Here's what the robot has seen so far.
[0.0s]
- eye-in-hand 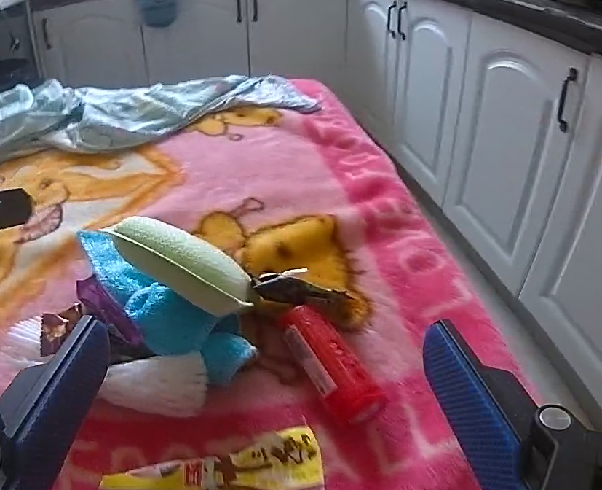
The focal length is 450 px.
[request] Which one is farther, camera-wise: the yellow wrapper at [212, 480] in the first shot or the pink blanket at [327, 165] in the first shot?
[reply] The pink blanket.
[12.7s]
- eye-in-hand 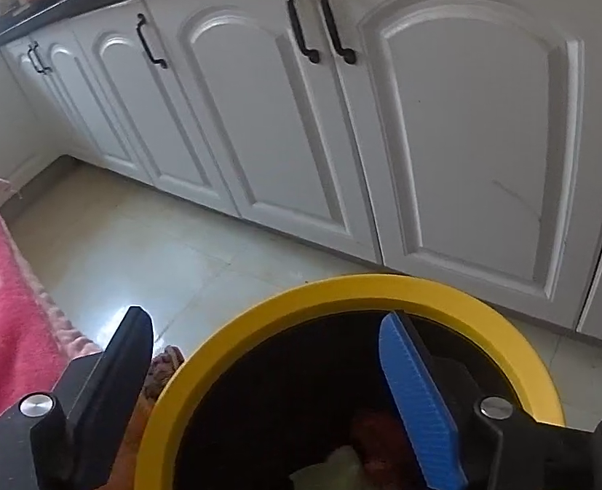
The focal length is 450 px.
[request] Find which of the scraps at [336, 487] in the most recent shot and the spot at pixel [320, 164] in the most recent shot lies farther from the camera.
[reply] The spot at pixel [320, 164] in the most recent shot.
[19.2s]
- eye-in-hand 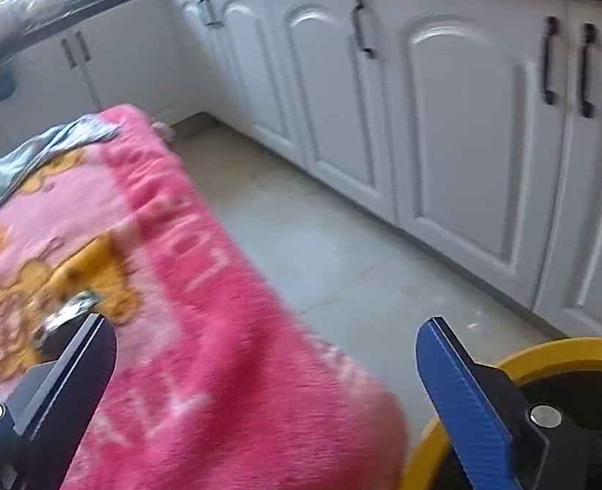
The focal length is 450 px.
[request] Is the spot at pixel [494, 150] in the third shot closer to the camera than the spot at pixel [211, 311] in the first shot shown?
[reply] No.
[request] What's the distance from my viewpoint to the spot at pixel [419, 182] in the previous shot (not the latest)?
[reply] 65.6 centimetres.
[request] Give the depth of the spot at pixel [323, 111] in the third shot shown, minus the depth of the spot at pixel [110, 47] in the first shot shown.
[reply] -37.9 centimetres.
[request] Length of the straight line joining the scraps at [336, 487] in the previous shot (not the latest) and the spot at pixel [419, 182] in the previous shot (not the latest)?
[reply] 44.6 centimetres.
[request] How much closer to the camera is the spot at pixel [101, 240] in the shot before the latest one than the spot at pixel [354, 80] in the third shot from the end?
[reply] 37.9 centimetres.
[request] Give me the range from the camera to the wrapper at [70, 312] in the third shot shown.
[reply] 35.0 centimetres.
